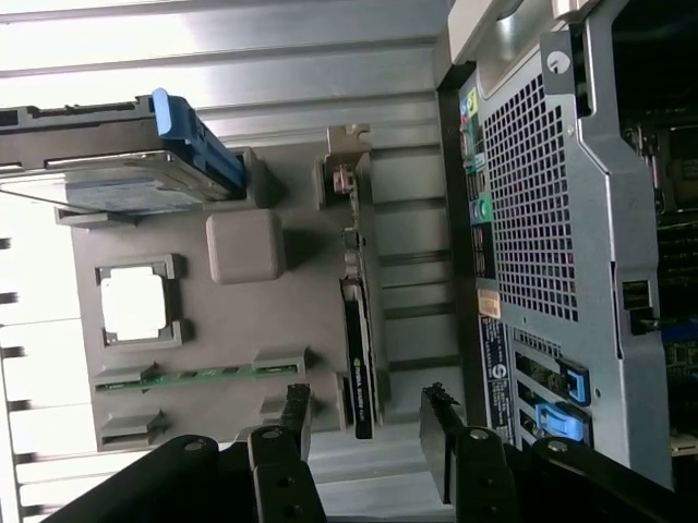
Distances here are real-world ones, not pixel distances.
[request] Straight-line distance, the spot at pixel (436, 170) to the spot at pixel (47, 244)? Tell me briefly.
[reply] About 29.3 centimetres apart.
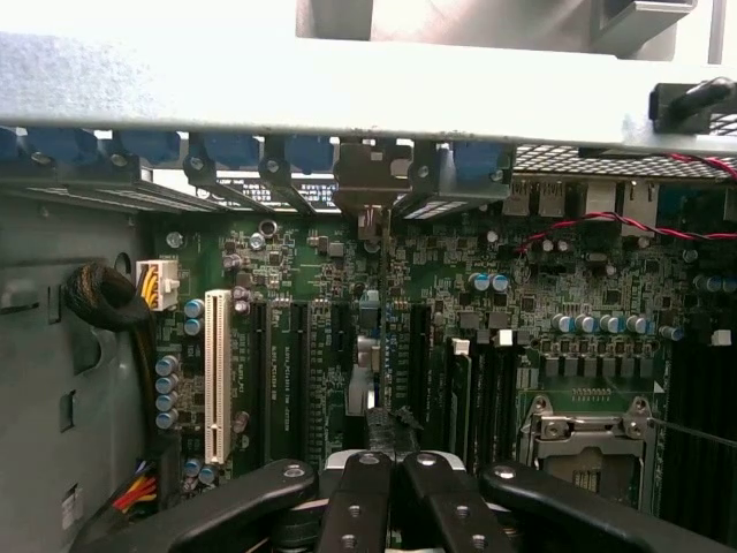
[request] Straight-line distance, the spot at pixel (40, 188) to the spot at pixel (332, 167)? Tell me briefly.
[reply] About 9.0 centimetres apart.
